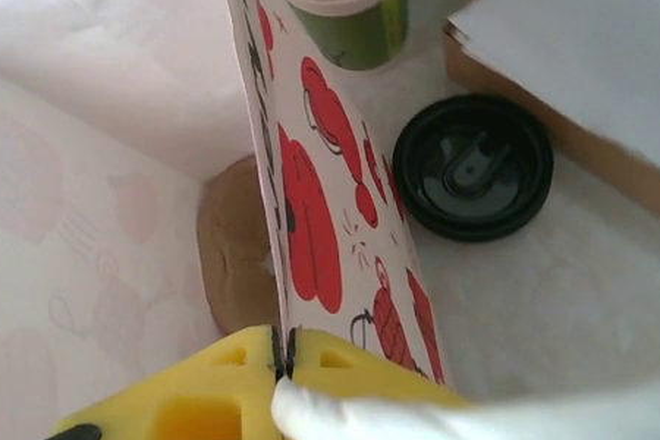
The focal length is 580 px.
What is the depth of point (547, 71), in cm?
33.0
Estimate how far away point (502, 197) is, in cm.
33.9
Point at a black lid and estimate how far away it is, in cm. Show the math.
Location: (474, 156)
Edges: (473, 96), (473, 241)
Size in pixels = 241 - 96 = 145 px
True size: about 9.0 cm
Distance = focal length * true size / size in pixels = 580 * 9.0 / 145 = 36.0 cm
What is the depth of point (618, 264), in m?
0.325
